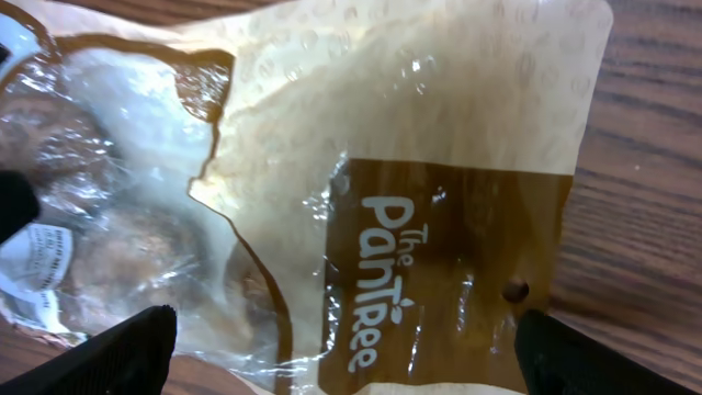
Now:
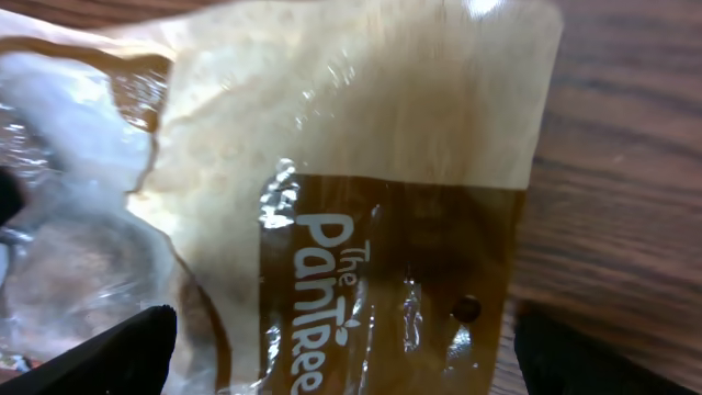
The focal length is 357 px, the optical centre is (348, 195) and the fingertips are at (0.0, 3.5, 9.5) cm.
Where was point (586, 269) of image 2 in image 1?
[600, 268]
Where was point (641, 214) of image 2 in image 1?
[655, 219]
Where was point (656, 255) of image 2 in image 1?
[667, 258]
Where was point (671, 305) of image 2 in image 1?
[680, 307]
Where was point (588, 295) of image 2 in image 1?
[599, 293]
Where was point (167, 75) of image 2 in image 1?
[230, 68]
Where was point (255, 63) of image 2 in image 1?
[320, 55]
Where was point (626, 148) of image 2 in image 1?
[645, 159]
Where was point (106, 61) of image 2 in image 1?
[171, 56]
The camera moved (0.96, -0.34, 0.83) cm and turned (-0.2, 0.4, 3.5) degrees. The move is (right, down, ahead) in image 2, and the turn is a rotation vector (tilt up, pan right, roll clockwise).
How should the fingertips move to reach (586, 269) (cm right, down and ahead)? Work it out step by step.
In image 1: (600, 268)
Lens distortion: small
Without the rotation = (600, 268) rotated by (0.2, -0.4, -3.5) degrees = (600, 251)
Shift in y = 251 - 269 = -18 px
Pixels from centre = 251 - 195 = 56 px
Depth = (focal length · move down - pixels from centre · move ahead) / shift = (357 · (-0.34) - 56 · 0.83) / (-18) = (-121.38 - 46.48) / (-18) = -167.86 / (-18) = 9.3 cm
Right of the camera = (x - centre x) · depth / focal length = (586 - 348) · 9.3 / 357 = 6.2 cm
Down from the camera = (y - centre y) · depth / focal length = (269 - 195) · 9.3 / 357 = 1.9 cm
Offset = (right, down, depth) - fingertips = (6.2, 1.9, 9.3) - (0.0, 3.5, 9.5) = (6.2, -1.6, -0.2) cm
If I closed now, would that point be between the fingertips? no
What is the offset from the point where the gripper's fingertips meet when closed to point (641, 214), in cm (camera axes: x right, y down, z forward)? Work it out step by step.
In image 1: (655, 219)
Lens distortion: small
Without the rotation = (655, 219) rotated by (0.2, -0.4, -3.5) degrees = (651, 199)
Shift in y = 199 - 214 = -15 px
Pixels from centre = 199 - 195 = 4 px
Depth = (focal length · move down - pixels from centre · move ahead) / shift = (357 · (-0.34) - 4 · 0.83) / (-15) = (-121.38 - 3.32) / (-15) = -124.7 / (-15) = 8.3 cm
Right of the camera = (x - centre x) · depth / focal length = (641 - 348) · 8.3 / 357 = 6.8 cm
Down from the camera = (y - centre y) · depth / focal length = (214 - 195) · 8.3 / 357 = 0.4 cm
Offset = (right, down, depth) - fingertips = (6.8, 0.4, 8.3) - (0.0, 3.5, 9.5) = (6.8, -3.1, -1.2) cm
If I closed now, would that point be between the fingertips? no
